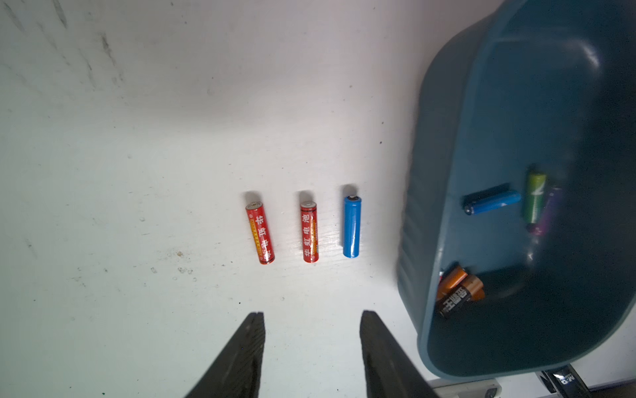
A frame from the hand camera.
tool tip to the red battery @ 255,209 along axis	0.081 m
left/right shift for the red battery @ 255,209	left 0.045 m
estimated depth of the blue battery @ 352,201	0.172 m
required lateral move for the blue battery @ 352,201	right
